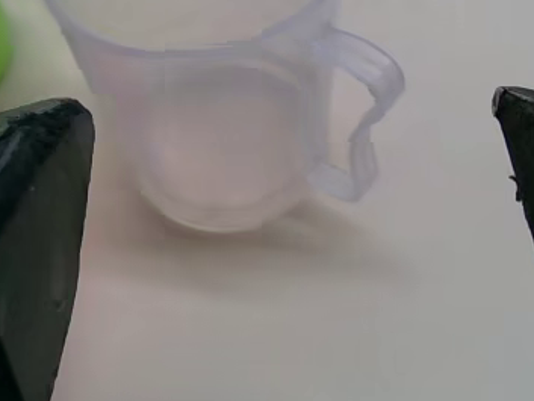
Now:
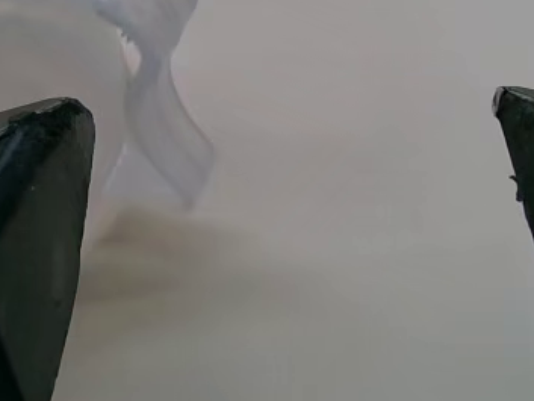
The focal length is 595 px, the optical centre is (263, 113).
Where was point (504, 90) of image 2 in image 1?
on the gripper
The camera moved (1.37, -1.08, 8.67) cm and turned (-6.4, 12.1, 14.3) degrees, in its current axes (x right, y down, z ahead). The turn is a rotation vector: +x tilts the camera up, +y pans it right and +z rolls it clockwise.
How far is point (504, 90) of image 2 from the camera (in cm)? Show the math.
Same point in image 1: it moves with the camera, so can't triangulate
Depth ≈ 10.1 cm
